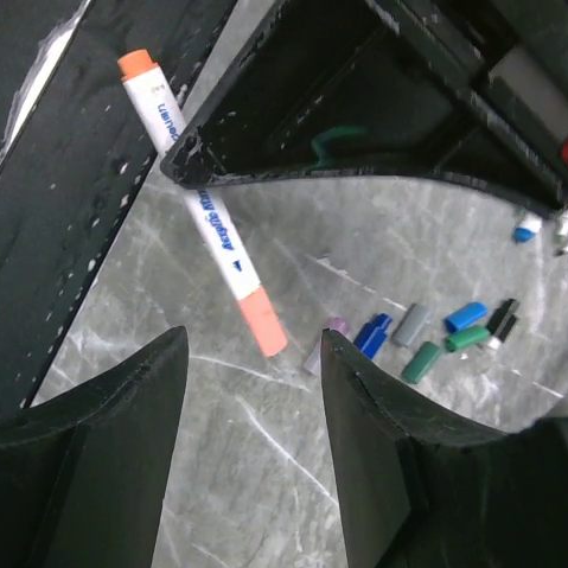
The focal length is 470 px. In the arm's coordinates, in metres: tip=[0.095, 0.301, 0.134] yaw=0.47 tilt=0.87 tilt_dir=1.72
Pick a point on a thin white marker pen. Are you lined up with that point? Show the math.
Thin white marker pen: pixel (145, 82)
Going straight down, the gripper lands at: (184, 300)
Offset right in the image: about -0.031 m
Offset up in the image: about 0.081 m
Image right, in the arm's axes = (cos(yaw), sin(yaw)) = (cos(0.47), sin(0.47)) = (0.892, 0.453)
Image up, in the arm's axes = (-sin(yaw), cos(yaw)) = (-0.453, 0.892)
Move = offset right * image right + offset up * image up = -0.031 * (0.892, 0.453) + 0.081 * (-0.453, 0.892) = (-0.064, 0.058) m
New position = tip + move = (0.095, 0.301) + (-0.064, 0.058) = (0.031, 0.359) m
Length of the move = sqrt((-0.064)^2 + 0.058^2) = 0.086 m
Lined up (within 0.02 m)? 0.086 >= 0.02, so no
